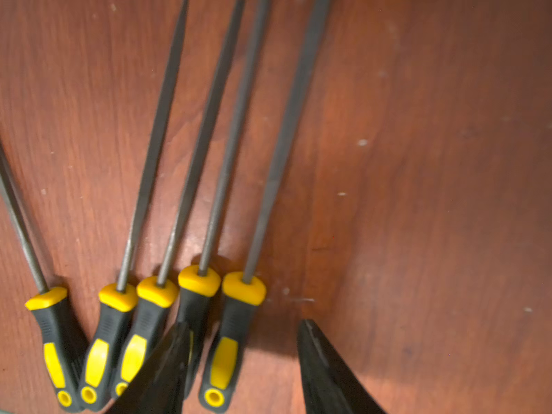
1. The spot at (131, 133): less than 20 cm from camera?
Yes.
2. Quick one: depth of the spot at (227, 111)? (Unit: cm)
8.6 cm.
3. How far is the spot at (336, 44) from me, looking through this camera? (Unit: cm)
7.9 cm.
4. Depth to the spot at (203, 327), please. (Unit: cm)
10.1 cm.
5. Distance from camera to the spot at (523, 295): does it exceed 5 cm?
Yes.
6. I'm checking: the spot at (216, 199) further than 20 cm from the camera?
No.
